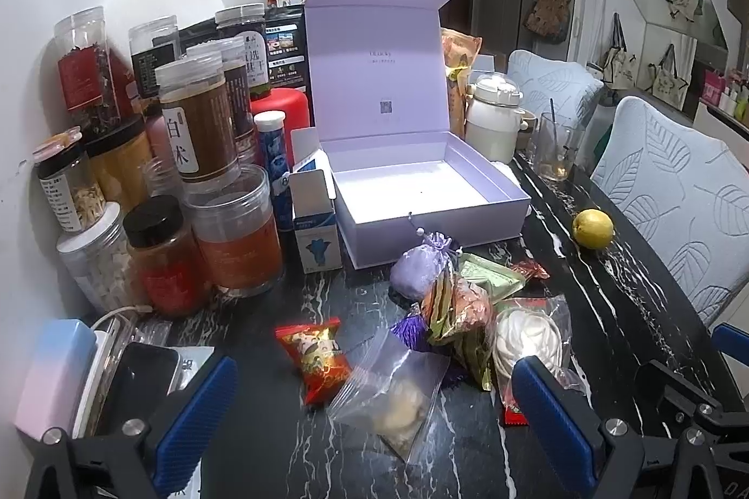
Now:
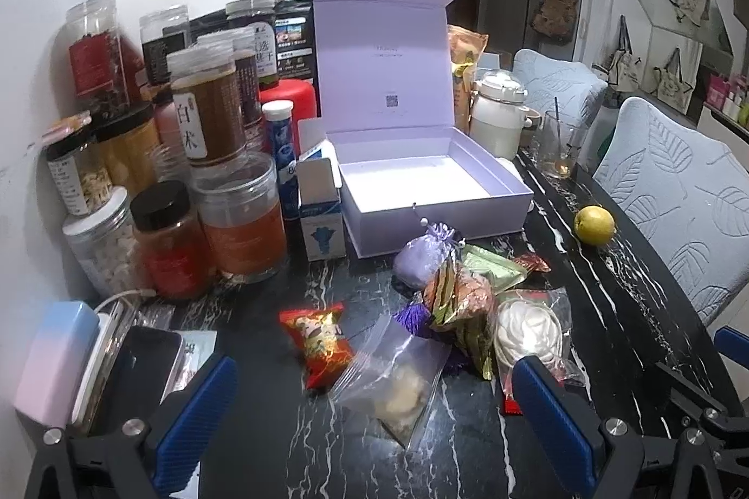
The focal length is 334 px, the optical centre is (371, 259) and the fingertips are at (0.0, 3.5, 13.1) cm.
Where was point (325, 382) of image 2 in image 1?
[323, 398]
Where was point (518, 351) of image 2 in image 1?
[518, 362]
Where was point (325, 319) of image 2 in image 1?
[321, 335]
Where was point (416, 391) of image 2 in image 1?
[415, 406]
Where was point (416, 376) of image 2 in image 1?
[415, 390]
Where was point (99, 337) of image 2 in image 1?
[97, 354]
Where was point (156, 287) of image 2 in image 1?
[152, 303]
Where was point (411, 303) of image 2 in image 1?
[409, 315]
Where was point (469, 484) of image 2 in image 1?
[470, 496]
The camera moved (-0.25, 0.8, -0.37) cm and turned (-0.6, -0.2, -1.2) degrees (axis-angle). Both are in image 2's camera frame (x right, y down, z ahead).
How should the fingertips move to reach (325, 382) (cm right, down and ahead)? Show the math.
Match in image 1: (323, 398)
Lens distortion: too large to triangulate
Estimated depth ~ 24.3 cm
Right of the camera ~ -3.5 cm
Down from the camera ~ 9.5 cm
From the fingertips = (right, down, depth) - fingertips = (-3.5, 9.5, 24.3) - (0.0, 3.5, 13.1) = (-3.5, 6.0, 11.2) cm
Between the fingers? no
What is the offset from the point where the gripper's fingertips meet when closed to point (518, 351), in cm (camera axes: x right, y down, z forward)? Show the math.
Match in image 1: (518, 362)
Lens distortion: too large to triangulate
Estimated depth ~ 24.5 cm
Right of the camera ~ 12.0 cm
Down from the camera ~ 7.5 cm
From the fingertips = (right, down, depth) - fingertips = (12.0, 7.5, 24.5) - (0.0, 3.5, 13.1) = (12.0, 4.0, 11.4) cm
Between the fingers? no
